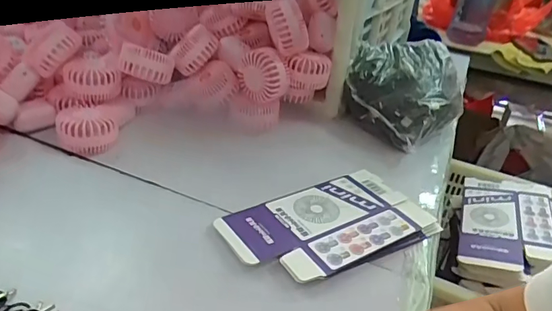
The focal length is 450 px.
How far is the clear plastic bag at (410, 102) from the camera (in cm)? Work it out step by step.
Edges: (343, 91), (461, 91)
True size ≈ 17.9 cm
Size in pixels = 461 − 343 = 118 px
Distance = focal length × true size / size in pixels = 450 × 17.9 / 118 = 68.3 cm
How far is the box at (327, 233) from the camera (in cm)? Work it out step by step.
Edges: (213, 223), (439, 231)
True size ≈ 24.4 cm
Size in pixels = √((439 − 213)² + (231 − 223)²) = 226 px
Distance = focal length × true size / size in pixels = 450 × 24.4 / 226 = 48.6 cm
